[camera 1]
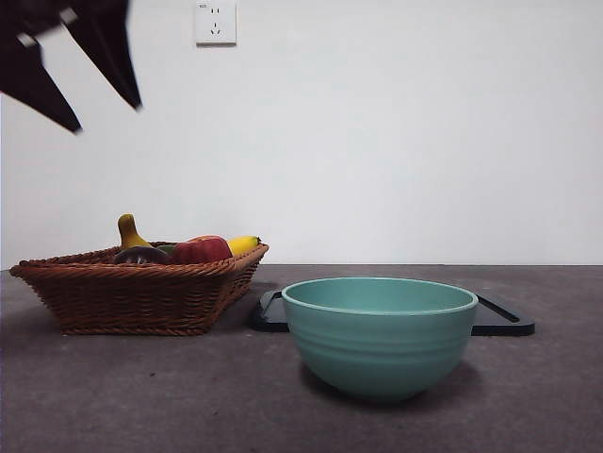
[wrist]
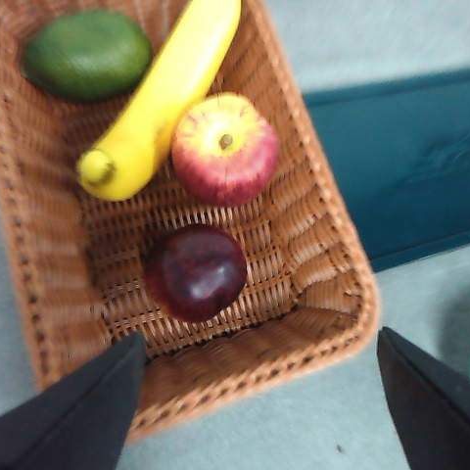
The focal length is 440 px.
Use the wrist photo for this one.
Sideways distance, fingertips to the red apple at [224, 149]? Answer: 2.4 cm left
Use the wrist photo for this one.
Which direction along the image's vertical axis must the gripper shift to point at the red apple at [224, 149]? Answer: up
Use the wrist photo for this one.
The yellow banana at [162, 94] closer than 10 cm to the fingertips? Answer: no
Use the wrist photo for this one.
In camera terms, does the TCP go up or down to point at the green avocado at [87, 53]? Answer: up
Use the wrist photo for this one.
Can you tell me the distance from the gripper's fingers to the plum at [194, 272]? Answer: 13.1 cm
